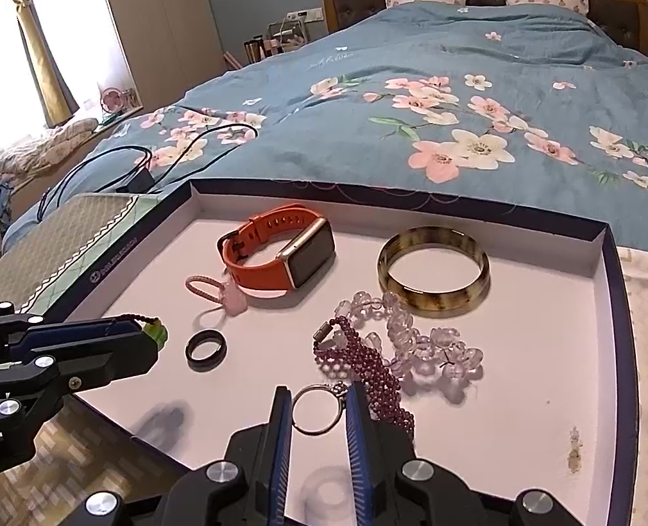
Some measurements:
How far does the point at (43, 470) sit from the point at (423, 252) (metres)?
approx. 0.250 m
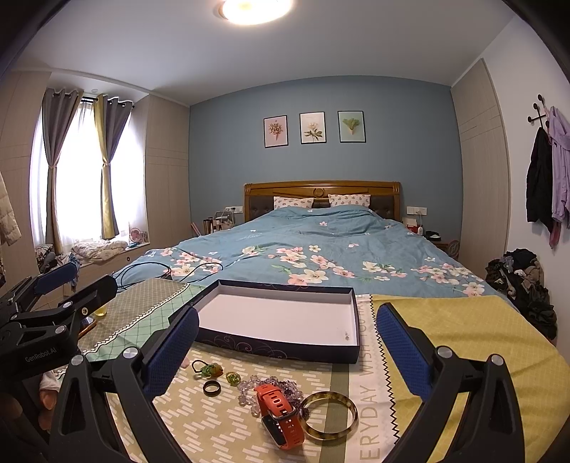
How far does the orange watch at (279, 413) sit from the point at (126, 260) (metres)?
approx. 2.502 m
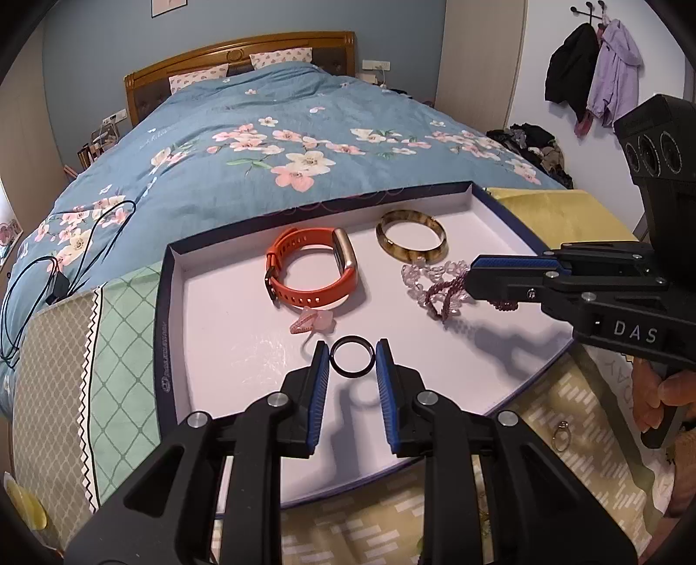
How far does the point at (547, 380) sit from the tray at (165, 313) (metres)?
approx. 0.263 m
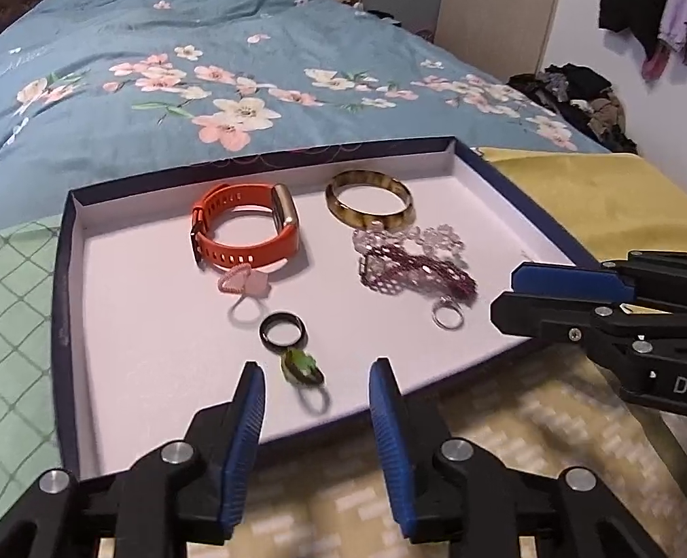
How far does the orange watch at (244, 230) sit from the point at (526, 349) (metres)?
approx. 0.179 m
